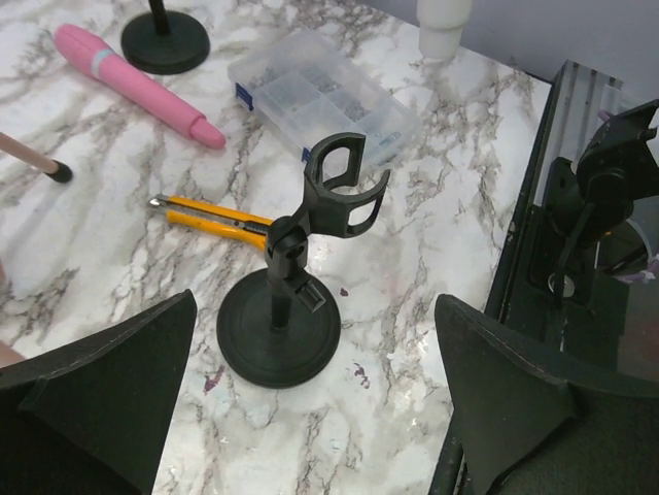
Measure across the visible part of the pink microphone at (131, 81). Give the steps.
Real size ≈ 23.6 cm
Endpoints: (57, 32), (224, 143)
Size in the image = √((224 - 57)² + (143 - 32)²) = 201 px
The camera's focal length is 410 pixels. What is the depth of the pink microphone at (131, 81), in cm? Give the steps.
Distance from the camera = focal length · real size / size in the image = 410 · 23.6 / 201 = 48.1 cm
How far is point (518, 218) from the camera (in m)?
0.483
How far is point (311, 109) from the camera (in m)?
0.457
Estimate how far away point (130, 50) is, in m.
0.498
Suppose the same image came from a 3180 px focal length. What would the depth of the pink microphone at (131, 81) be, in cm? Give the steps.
Distance from the camera = focal length · real size / size in the image = 3180 · 23.6 / 201 = 373.4 cm
